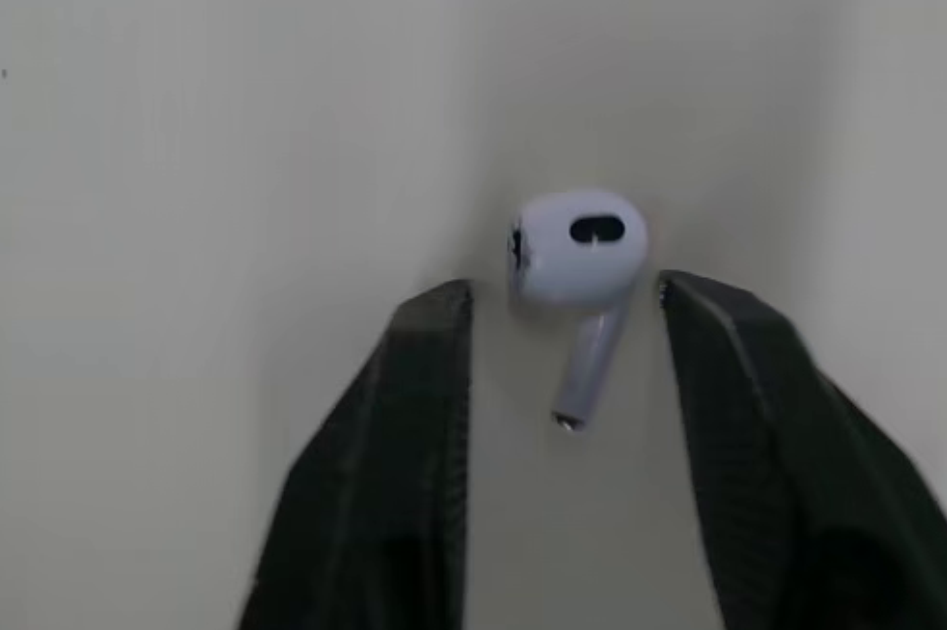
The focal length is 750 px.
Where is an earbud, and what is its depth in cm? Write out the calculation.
Position in the image: (575, 241)
Opposite edges: (511, 285), (623, 322)
Size in pixels = sqrt((623 - 511)^2 + (322 - 285)^2) = 118 px
Real size: about 1.6 cm
Depth = focal length * real size / size in pixels = 750 * 1.6 / 118 = 10.2 cm
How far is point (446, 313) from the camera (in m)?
0.079
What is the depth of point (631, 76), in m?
0.096
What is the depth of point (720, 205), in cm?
10.1
